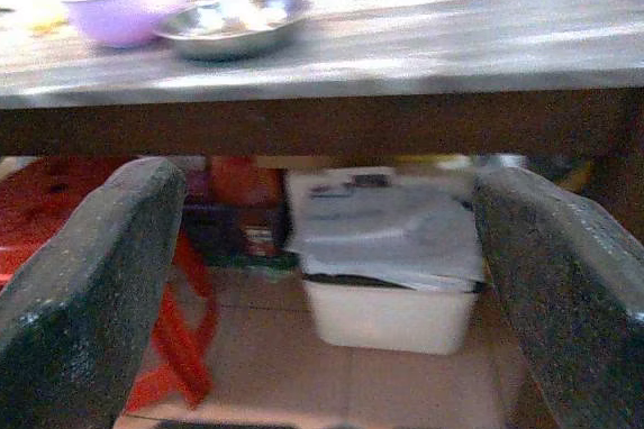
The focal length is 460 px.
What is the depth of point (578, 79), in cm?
33.0
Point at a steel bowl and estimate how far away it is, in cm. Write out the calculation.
Position in the image: (237, 37)
Endpoints: (164, 37), (304, 16)
Size in pixels = sqrt((304 - 164)**2 + (37 - 16)**2) = 142 px
Physical size ~ 13.3 cm
Depth = focal length * physical size / size in pixels = 460 * 13.3 / 142 = 43.1 cm
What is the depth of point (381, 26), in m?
0.457
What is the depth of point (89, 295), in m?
0.061
